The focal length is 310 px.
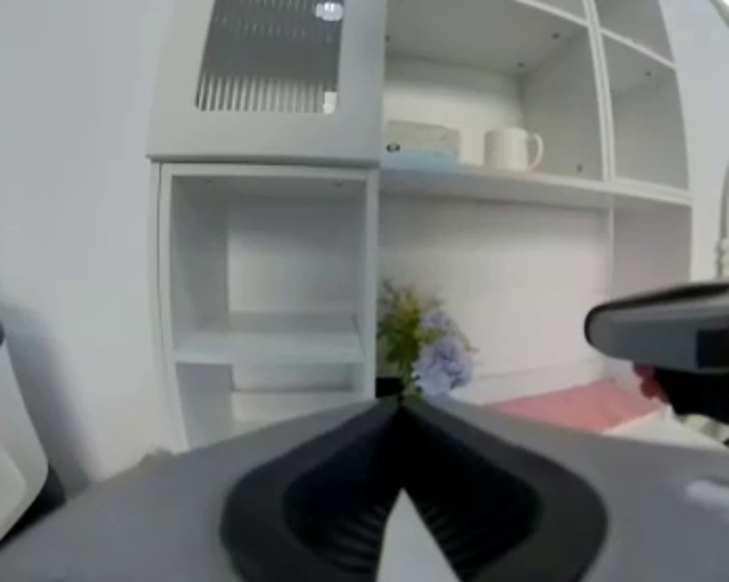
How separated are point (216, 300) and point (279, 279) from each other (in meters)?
0.140

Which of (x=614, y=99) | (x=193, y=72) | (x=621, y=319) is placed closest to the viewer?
(x=621, y=319)

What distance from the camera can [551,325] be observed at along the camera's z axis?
0.798 m

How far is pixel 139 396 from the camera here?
26.74 inches

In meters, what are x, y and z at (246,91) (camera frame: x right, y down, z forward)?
(-0.164, -0.264, 0.359)

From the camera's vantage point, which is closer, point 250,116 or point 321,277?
point 250,116

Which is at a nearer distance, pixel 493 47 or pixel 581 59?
pixel 581 59

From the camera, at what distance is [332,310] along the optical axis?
69.9cm

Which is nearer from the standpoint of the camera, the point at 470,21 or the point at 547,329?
the point at 470,21

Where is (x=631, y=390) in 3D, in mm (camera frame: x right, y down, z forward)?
(755, 313, 732)

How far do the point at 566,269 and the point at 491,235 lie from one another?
0.264 metres

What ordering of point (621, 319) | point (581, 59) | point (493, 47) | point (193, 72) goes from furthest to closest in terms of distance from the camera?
1. point (493, 47)
2. point (581, 59)
3. point (193, 72)
4. point (621, 319)

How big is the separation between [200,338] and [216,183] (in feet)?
0.820

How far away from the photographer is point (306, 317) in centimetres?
65.1

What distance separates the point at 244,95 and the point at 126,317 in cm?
58.4

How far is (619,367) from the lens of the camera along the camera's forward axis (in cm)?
78.2

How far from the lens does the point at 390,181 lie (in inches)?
20.43

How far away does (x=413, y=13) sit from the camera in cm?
46.0

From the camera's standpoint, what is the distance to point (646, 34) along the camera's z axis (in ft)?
1.613

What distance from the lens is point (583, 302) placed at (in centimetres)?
80.4

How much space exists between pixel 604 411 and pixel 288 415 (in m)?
0.797

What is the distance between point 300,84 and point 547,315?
2.646ft

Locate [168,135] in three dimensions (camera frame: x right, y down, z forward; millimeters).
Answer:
(-268, -201, 356)
